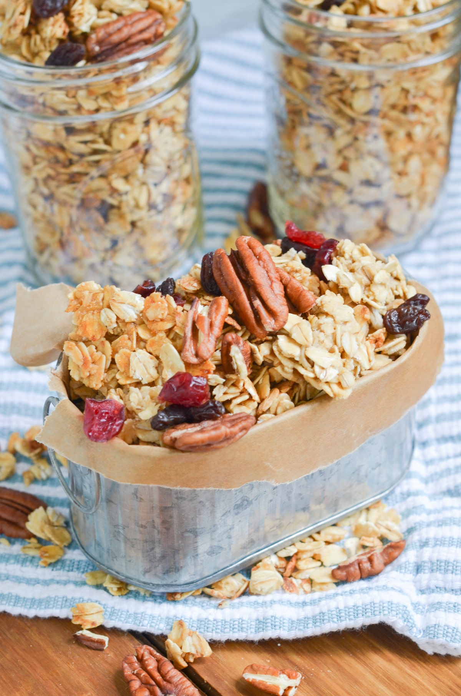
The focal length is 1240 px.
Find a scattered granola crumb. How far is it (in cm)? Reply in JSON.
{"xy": [185, 645], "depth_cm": 41.5}
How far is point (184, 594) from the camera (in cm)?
43.3
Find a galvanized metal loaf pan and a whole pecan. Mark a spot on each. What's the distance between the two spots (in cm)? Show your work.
Galvanized metal loaf pan: at (222, 516), depth: about 40.9 cm
Whole pecan: at (252, 286), depth: about 40.9 cm
Offset in the image plane: about 7.7 cm
Depth offset = 40.9 - 40.9 = 0.0 cm
Total distance = sqrt(offset in the image plane^2 + depth offset^2) = sqrt(7.7^2 + 0.0^2) = 7.7 cm
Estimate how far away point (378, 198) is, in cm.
55.4
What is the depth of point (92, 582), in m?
0.437
